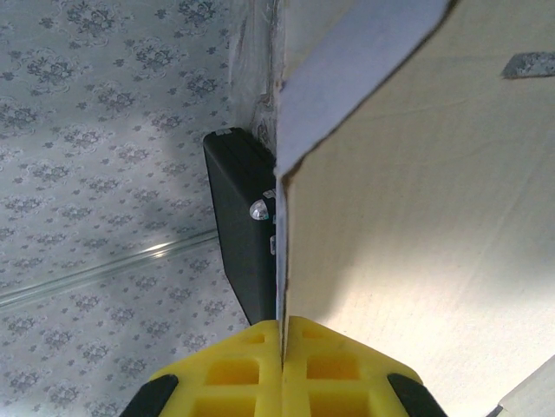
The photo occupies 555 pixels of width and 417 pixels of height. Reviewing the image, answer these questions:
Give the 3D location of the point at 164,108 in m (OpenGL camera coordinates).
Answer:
(-0.184, 0.162, -0.542)

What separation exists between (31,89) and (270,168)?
332 millimetres

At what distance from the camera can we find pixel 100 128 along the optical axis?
0.52m

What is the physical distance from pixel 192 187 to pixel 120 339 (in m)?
0.36

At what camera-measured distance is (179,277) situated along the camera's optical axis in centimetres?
81.9

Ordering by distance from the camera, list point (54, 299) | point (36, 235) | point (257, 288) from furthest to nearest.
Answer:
point (54, 299), point (36, 235), point (257, 288)

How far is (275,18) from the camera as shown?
32.5cm

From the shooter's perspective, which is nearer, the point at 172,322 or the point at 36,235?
the point at 36,235

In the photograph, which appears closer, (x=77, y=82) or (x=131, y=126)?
(x=77, y=82)

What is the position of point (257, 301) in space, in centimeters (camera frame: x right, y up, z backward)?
(-2.7, -12.2, -44.4)

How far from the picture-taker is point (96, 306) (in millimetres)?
757

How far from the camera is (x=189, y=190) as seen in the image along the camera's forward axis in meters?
0.73

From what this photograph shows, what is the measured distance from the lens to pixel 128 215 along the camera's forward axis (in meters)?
0.71

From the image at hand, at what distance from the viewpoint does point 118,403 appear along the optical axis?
2.152 feet

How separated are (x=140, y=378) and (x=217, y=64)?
0.62m

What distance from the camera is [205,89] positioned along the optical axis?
0.55 meters

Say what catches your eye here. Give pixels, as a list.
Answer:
- upright panel [390,173]

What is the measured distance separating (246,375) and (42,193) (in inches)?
25.28
